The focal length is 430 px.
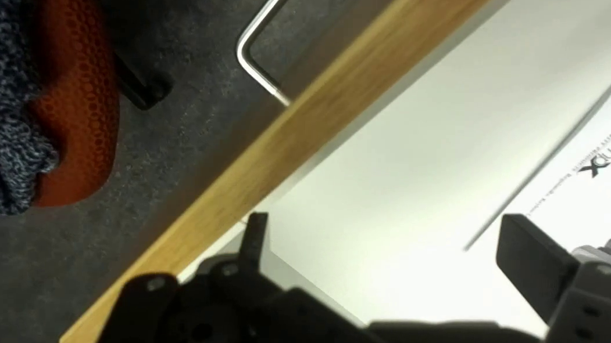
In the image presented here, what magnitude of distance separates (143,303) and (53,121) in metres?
0.62

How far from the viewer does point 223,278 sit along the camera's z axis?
0.364 ft

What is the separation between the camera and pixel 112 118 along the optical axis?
646mm

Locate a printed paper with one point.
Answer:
[582, 177]

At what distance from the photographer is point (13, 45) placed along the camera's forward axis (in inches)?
20.02

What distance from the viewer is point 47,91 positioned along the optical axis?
591 mm

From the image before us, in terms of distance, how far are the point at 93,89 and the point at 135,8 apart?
482 mm

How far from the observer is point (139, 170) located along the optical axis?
1.25 meters

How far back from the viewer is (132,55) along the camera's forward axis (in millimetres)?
1061

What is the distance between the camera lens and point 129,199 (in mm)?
1321

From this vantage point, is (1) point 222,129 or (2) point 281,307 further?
(1) point 222,129

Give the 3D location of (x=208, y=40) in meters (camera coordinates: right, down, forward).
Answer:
(-0.229, -0.310, 1.007)

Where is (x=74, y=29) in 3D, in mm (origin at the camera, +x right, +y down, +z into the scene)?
(-307, -189, 562)

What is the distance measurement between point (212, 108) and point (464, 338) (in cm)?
106.3

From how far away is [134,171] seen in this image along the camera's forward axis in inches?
49.55

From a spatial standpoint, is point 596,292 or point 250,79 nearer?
point 596,292

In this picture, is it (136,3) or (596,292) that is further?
(136,3)

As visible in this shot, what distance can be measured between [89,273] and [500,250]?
167.8 cm
